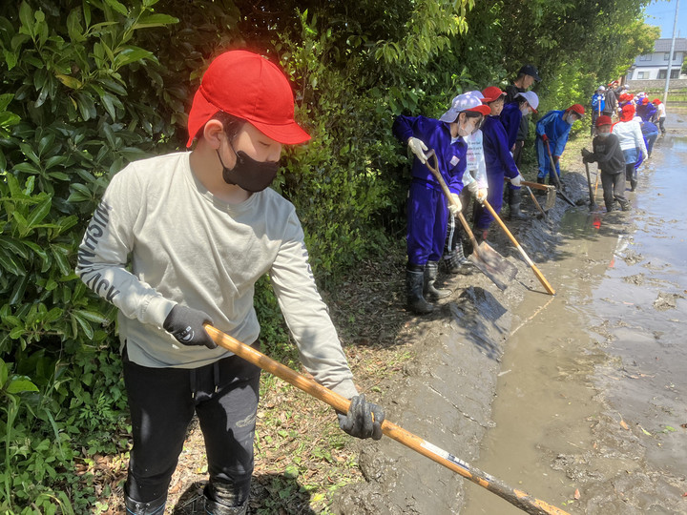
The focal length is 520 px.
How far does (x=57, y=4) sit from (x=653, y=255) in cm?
864

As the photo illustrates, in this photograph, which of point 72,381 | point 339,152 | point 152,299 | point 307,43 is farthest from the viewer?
point 339,152

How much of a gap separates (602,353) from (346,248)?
276 cm

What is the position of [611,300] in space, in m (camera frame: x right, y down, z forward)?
(3.35, 0.54, 6.51)

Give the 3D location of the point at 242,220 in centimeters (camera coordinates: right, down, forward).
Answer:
(-37, -13, 189)

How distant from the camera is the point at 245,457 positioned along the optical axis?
7.07ft

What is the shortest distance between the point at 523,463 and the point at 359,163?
3035mm

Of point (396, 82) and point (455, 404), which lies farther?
point (396, 82)

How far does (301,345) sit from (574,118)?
30.3 feet

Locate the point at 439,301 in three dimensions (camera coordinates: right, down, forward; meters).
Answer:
(1.02, 0.47, 5.54)

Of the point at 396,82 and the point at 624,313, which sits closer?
the point at 396,82

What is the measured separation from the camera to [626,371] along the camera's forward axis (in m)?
4.85

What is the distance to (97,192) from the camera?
2.41 metres

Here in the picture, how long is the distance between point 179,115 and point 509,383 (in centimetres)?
359

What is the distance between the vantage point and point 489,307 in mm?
5719

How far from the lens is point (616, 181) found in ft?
34.2

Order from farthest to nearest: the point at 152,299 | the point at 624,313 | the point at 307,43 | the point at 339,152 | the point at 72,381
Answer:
the point at 624,313, the point at 339,152, the point at 307,43, the point at 72,381, the point at 152,299

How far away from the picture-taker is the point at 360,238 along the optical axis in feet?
17.8

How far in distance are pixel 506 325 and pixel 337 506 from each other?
3524mm

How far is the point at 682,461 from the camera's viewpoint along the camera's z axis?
12.1 feet

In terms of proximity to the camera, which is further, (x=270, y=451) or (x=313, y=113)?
(x=313, y=113)

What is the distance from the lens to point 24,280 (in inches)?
89.0

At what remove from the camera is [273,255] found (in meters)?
2.00
